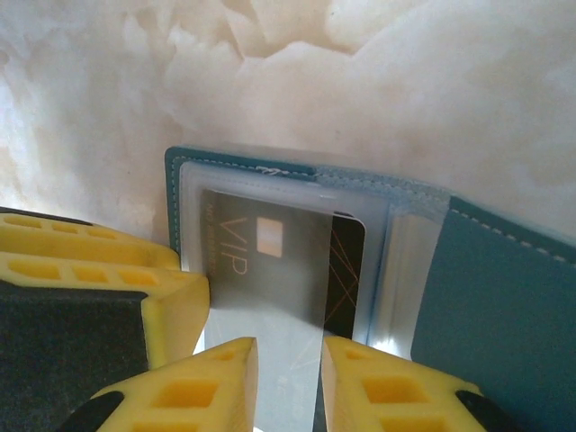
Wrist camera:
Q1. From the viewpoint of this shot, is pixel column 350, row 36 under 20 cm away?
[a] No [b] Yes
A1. b

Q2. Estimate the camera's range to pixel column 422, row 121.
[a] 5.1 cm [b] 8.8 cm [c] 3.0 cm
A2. b

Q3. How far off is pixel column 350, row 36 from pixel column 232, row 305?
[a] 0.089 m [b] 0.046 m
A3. a

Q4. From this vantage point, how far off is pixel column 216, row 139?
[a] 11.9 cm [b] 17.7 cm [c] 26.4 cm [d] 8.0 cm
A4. a

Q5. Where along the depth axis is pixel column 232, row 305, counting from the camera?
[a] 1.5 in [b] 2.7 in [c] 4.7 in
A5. c

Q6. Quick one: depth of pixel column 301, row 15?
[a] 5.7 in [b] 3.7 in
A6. b

